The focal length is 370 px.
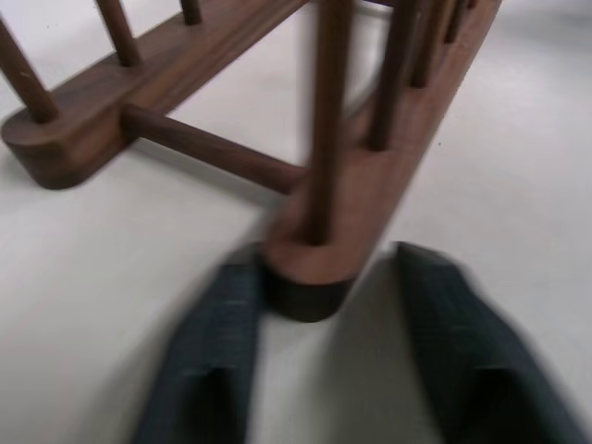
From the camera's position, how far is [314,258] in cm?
9.2

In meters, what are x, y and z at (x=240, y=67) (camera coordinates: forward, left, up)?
(0.182, 0.028, 0.078)

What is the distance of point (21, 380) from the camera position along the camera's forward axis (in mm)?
87

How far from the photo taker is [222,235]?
113 millimetres

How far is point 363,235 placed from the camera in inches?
3.83

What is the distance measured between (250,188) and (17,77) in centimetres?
7.8

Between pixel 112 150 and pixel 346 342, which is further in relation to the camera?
pixel 112 150

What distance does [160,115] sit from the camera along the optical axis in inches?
5.15

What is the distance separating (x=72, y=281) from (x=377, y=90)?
0.339ft

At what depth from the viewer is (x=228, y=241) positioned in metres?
0.111

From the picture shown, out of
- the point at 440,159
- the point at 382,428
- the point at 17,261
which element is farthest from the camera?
the point at 440,159

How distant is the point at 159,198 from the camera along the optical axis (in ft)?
0.407

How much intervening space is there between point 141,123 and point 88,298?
0.211ft

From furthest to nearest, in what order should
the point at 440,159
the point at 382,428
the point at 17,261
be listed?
the point at 440,159, the point at 17,261, the point at 382,428

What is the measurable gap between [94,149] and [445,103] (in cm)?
13.2

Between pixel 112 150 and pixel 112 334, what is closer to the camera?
pixel 112 334

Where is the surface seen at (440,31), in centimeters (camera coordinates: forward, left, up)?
(13.4, -5.3, 7.0)

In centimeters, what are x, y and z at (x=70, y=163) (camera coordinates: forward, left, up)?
(12.3, 7.6, 2.0)

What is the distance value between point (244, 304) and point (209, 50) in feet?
0.431

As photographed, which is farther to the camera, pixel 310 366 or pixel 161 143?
pixel 161 143

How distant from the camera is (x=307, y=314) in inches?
3.61

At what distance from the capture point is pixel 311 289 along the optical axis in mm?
89

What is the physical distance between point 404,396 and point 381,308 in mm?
22
